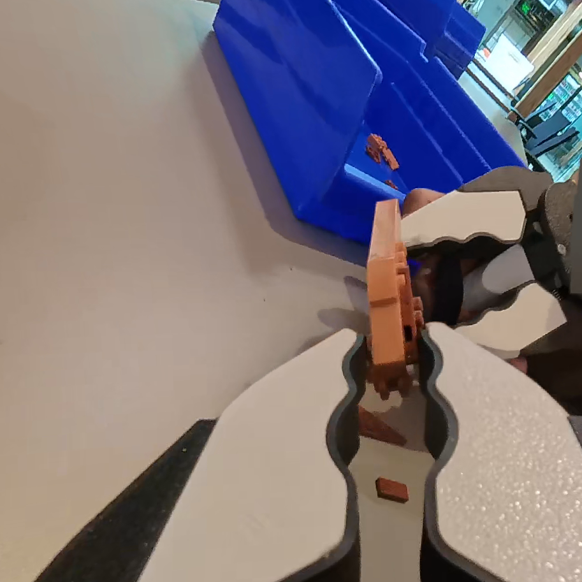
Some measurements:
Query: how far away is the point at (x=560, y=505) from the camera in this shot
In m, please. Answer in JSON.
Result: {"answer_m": 0.07}
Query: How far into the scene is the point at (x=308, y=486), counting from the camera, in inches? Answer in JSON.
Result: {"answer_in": 3}
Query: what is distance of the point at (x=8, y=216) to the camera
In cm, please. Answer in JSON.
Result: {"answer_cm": 22}
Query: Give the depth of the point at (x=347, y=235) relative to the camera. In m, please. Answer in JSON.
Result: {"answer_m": 0.37}
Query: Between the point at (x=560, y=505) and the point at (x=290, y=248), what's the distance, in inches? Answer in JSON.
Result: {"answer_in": 10}
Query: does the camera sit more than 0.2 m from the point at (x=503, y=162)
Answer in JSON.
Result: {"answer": true}
